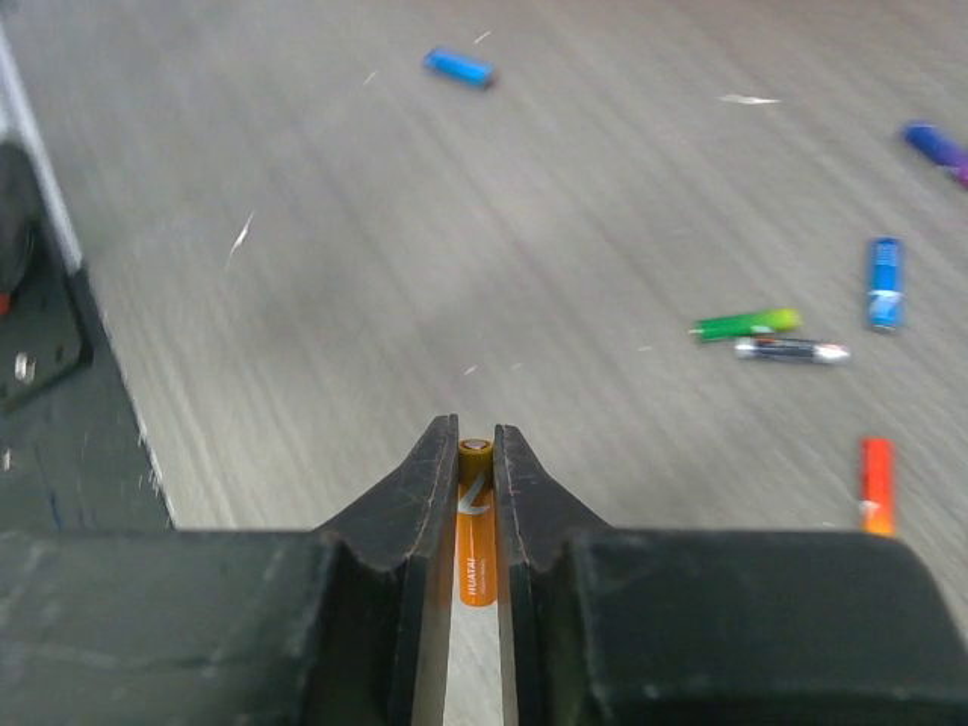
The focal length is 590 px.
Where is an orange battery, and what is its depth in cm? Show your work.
Position in the image: (475, 490)
Opposite edges: (476, 439), (476, 605)
Span in the image = 605 - 439 = 166 px
True span: about 4.0 cm
Depth = focal length * true span / span in the image = 590 * 4.0 / 166 = 14.2 cm
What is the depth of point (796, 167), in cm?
28.9
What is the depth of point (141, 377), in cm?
33.7
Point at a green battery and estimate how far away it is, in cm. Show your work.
Position in the image: (784, 318)
Opposite edges: (692, 332), (799, 317)
Span in the image = sqrt((799 - 692)^2 + (332 - 317)^2) = 108 px
True span: about 4.9 cm
Depth = focal length * true span / span in the image = 590 * 4.9 / 108 = 26.8 cm
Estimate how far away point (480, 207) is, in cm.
32.2
